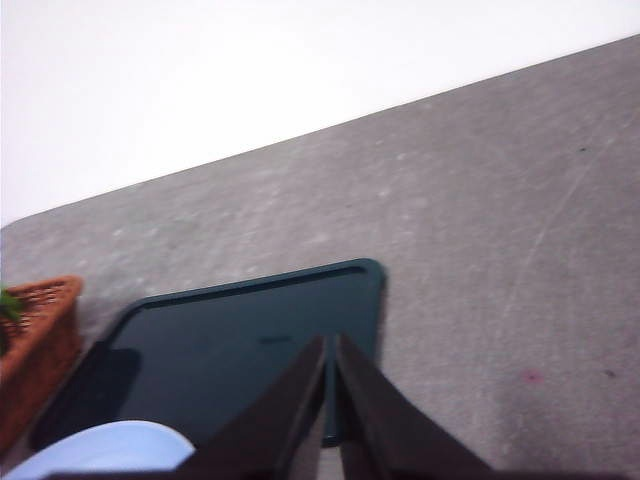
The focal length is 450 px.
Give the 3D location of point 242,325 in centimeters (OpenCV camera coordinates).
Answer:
(-6.9, 6.9, 36.1)

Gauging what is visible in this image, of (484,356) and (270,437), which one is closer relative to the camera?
(270,437)

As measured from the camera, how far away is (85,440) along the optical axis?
0.955ft

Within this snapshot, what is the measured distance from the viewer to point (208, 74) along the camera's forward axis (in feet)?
2.344

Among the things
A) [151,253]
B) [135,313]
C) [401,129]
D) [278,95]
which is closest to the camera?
[135,313]

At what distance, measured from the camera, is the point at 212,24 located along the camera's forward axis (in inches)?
26.42

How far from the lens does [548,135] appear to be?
1.519 ft

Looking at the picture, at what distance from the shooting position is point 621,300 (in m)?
0.266

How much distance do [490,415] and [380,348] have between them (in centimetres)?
8.3

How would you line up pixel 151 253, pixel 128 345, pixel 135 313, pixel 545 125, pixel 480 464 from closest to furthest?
pixel 480 464, pixel 128 345, pixel 135 313, pixel 545 125, pixel 151 253

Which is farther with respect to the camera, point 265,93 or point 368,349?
point 265,93

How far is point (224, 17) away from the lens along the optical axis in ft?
2.176

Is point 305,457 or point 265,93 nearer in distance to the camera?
point 305,457

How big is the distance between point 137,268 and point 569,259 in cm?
45.2

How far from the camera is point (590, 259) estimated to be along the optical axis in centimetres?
30.1

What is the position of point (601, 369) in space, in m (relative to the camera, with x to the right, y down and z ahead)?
(0.141, 0.067, 0.235)

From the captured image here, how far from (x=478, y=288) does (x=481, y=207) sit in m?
0.106

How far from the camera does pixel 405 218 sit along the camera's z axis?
0.424 meters

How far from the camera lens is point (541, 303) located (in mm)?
285

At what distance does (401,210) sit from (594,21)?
41.6 centimetres

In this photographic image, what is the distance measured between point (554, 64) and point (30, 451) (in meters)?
0.720

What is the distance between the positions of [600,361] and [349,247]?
0.222 meters

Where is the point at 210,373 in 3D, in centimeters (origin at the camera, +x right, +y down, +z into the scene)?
(-8.6, 9.7, 32.8)
